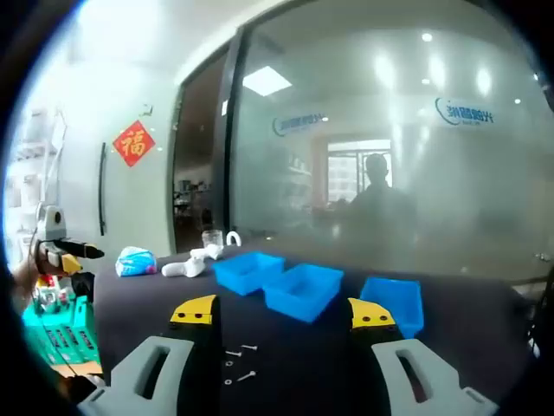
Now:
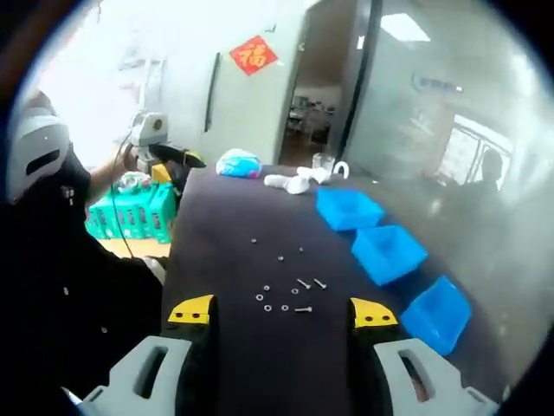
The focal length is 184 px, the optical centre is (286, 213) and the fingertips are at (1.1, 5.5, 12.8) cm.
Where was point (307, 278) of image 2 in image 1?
[234, 347]
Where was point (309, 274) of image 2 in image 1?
[234, 344]
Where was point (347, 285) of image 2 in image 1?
[279, 336]
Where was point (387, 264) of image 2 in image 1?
[308, 301]
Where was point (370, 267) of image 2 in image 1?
[293, 311]
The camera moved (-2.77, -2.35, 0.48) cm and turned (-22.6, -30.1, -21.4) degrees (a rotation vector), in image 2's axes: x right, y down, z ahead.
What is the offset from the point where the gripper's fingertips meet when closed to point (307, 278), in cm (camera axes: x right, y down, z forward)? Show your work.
Same point in image 1: (234, 347)
Lens distortion: too large to triangulate
Depth by eye ≈ 29.4 cm
Right of the camera ≈ 3.5 cm
Down from the camera ≈ 10.8 cm
From the fingertips = (right, down, depth) - fingertips = (3.5, 10.8, 29.4) - (1.1, 5.5, 12.8) = (2.4, 5.3, 16.6) cm
Between the fingers? no
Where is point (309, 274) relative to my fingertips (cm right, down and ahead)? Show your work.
Same point in image 1: (234, 344)
Lens distortion: too large to triangulate
Depth by eye ≈ 30.3 cm
Right of the camera ≈ 3.9 cm
Down from the camera ≈ 10.4 cm
From the fingertips = (right, down, depth) - fingertips = (3.9, 10.4, 30.3) - (1.1, 5.5, 12.8) = (2.8, 4.9, 17.5) cm
Between the fingers? no
